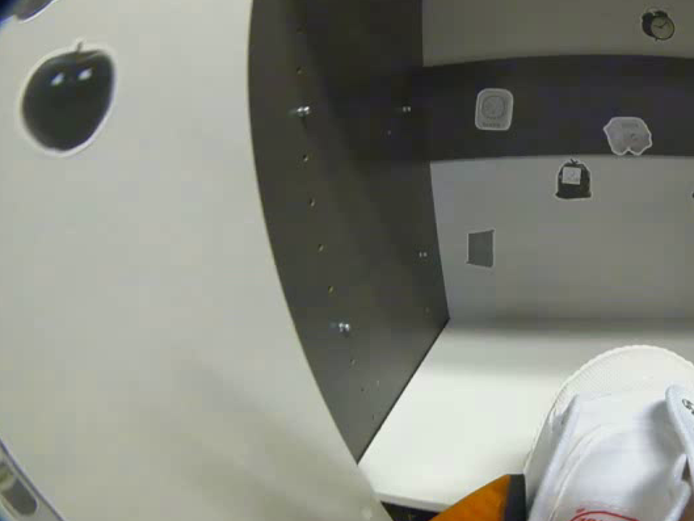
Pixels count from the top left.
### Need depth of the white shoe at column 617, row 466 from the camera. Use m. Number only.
0.098

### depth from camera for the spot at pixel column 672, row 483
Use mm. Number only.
79

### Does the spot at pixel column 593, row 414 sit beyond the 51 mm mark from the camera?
yep

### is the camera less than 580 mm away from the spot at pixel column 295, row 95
yep

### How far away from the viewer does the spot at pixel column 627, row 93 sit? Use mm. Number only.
298

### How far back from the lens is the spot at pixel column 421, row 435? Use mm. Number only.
319

